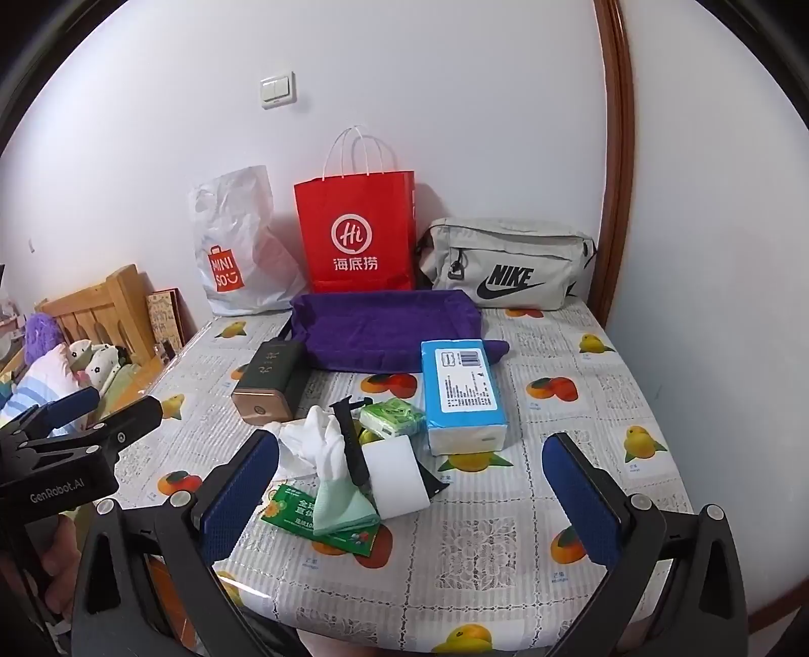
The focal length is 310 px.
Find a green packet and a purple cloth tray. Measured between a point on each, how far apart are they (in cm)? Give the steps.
Green packet: at (290, 507), depth ~ 28.7 cm
Purple cloth tray: at (349, 331), depth ~ 57.4 cm
Offset in the image plane ~ 20.1 cm
Depth offset = 57.4 - 28.7 = 28.7 cm
Straight-line distance = sqrt(offset in the image plane**2 + depth offset**2) = sqrt(20.1**2 + 28.7**2) = 35.0 cm
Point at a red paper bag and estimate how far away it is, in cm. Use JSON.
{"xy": [358, 227], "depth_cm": 58.1}
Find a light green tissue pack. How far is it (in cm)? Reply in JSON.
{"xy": [389, 418], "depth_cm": 34.0}
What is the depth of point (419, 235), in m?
0.699
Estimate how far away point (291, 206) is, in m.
0.673
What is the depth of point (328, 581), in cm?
22.5
